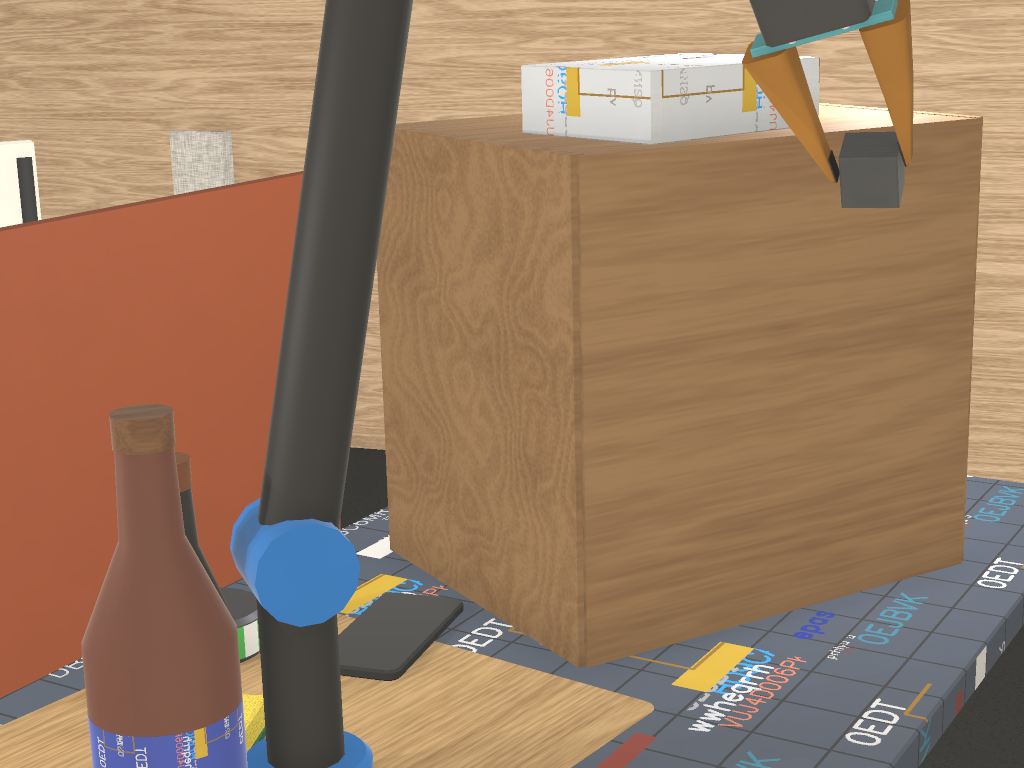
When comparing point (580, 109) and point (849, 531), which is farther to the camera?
point (849, 531)

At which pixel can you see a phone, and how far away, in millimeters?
(394, 634), 1257 millimeters

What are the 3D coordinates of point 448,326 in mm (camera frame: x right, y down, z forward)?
(-51, -46, 1306)

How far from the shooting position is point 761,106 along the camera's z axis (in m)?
1.235

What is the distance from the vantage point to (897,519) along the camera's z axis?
53.00 inches

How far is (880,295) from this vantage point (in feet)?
4.219

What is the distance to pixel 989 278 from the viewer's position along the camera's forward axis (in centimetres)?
341.9

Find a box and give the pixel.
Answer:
(651, 98)

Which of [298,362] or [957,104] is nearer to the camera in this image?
[298,362]

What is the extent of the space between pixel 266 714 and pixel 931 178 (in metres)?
0.671

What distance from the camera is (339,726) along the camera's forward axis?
3.273ft

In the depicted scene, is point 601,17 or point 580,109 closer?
point 580,109

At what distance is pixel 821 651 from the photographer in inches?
48.28

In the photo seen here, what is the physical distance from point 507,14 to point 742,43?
0.531 m

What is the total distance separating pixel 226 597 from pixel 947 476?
60.0 cm

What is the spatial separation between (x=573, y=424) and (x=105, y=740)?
0.466m

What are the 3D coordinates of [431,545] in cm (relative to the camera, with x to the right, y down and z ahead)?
(-6.9, 13.8, 139.2)

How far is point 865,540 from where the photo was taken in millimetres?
1332

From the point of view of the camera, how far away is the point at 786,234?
122.4cm
